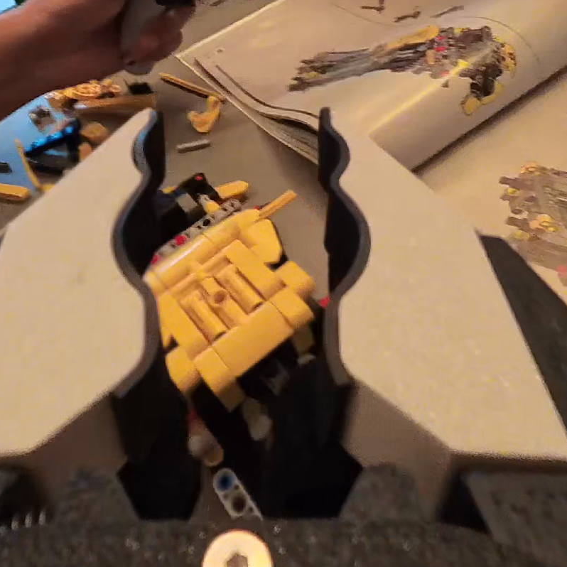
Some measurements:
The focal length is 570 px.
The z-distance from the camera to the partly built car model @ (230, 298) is 0.20 meters.
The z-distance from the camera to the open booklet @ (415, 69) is 0.30 meters.
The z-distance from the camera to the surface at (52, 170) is 0.40 meters.
